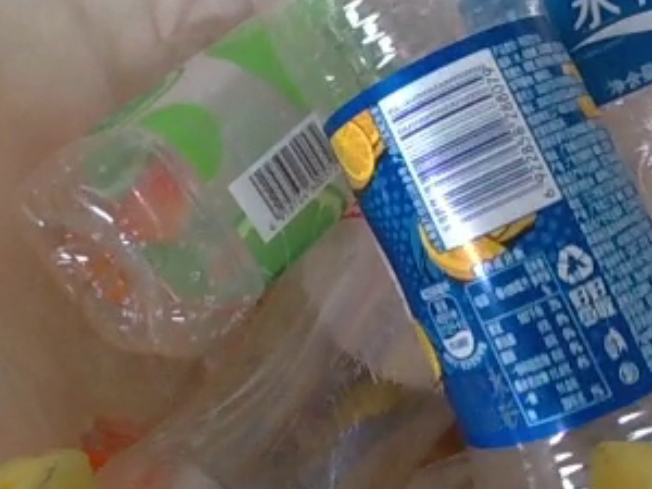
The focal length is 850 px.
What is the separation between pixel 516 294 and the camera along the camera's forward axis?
0.534ft

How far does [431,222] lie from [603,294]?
0.04m

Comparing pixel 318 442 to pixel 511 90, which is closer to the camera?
pixel 511 90

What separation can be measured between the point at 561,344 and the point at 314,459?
0.06m

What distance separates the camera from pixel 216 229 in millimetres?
202

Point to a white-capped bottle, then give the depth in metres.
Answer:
[631,55], 0.208 metres

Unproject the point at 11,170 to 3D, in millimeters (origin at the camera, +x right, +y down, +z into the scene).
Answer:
(-93, -22, 251)

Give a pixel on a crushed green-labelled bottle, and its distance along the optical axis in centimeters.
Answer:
(185,218), 19.9 centimeters

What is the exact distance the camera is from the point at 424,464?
8.35 inches

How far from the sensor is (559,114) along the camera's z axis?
0.550 feet

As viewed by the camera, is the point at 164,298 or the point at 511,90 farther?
the point at 164,298

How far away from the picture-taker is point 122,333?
21.4 cm

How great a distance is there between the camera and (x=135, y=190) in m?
0.20

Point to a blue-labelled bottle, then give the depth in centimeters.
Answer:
(522,229), 16.2 centimeters

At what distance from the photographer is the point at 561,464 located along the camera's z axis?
16.4cm

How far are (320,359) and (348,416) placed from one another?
1.4cm

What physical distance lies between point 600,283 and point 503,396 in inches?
1.13

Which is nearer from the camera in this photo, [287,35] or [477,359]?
[477,359]

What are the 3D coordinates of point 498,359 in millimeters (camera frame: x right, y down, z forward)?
(33, 22, 166)

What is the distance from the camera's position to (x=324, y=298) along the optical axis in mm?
209
